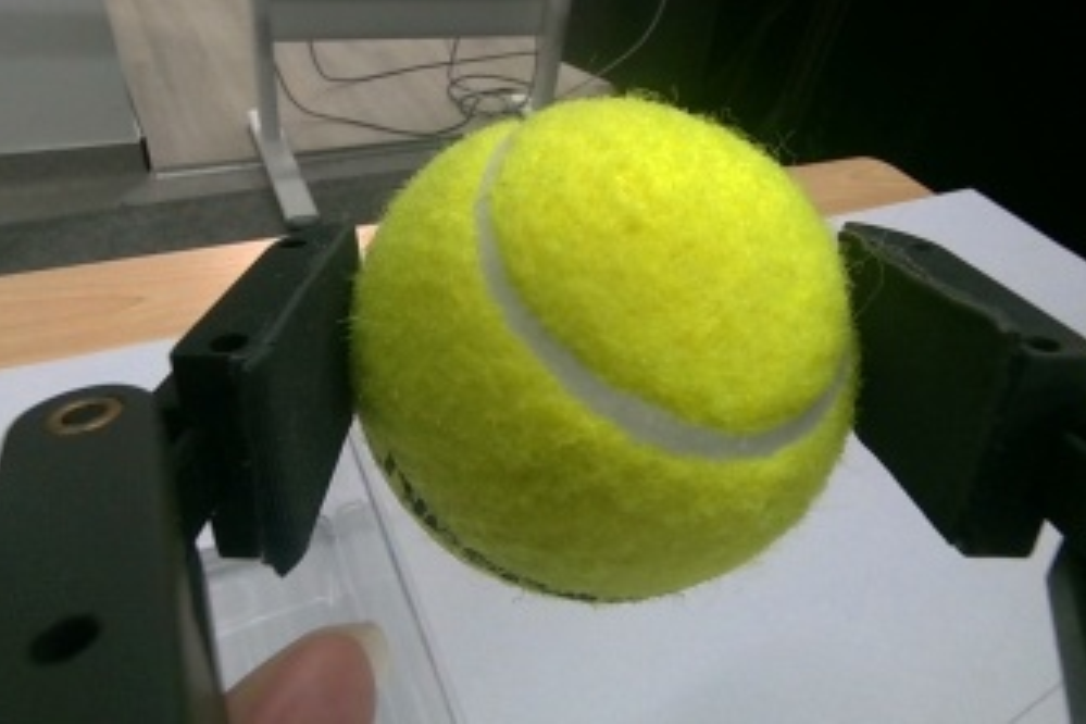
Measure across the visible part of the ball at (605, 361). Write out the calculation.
Real size ≈ 5.3 cm
Edges: (567, 104), (641, 597)
Apparent size = √((641 − 567)² + (597 − 104)²) = 499 px
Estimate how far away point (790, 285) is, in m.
0.070
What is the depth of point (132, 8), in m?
2.345
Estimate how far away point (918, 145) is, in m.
1.384
